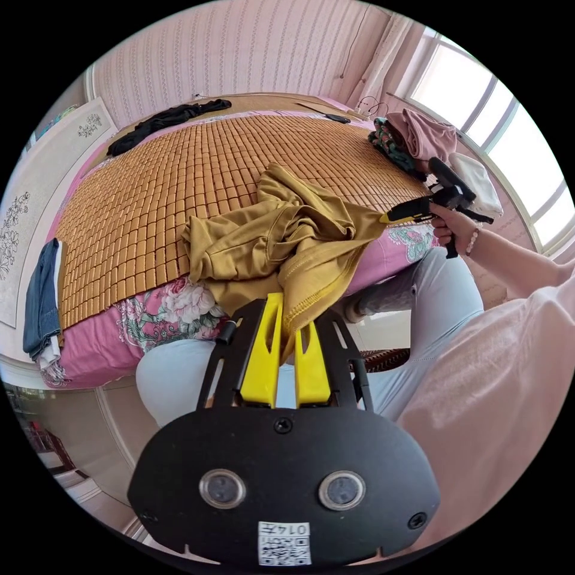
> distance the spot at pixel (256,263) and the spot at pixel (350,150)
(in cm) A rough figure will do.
About 75 cm.
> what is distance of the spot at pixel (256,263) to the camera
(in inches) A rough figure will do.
11 in, roughly.
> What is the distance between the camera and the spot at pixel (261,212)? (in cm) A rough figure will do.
Roughly 34 cm.
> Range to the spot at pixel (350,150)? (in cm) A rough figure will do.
58 cm or so.
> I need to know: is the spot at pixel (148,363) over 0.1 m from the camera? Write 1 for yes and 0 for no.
1
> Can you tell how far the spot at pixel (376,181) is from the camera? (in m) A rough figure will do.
It's roughly 0.51 m from the lens.
